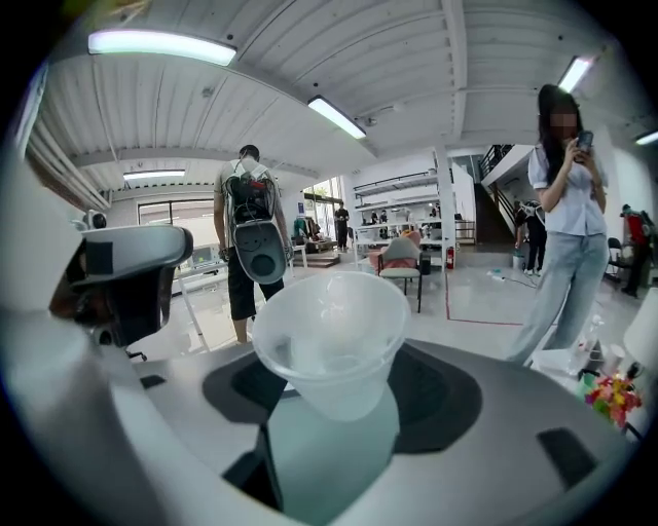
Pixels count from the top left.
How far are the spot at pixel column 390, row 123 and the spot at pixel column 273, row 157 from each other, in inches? 101.4
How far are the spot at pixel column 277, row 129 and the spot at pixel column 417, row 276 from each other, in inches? 123.7
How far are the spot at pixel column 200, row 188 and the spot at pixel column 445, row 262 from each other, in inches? 253.8
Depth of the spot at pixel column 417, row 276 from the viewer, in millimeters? 1500
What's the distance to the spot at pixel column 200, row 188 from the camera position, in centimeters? 330.2
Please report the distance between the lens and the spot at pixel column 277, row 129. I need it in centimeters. 211.1
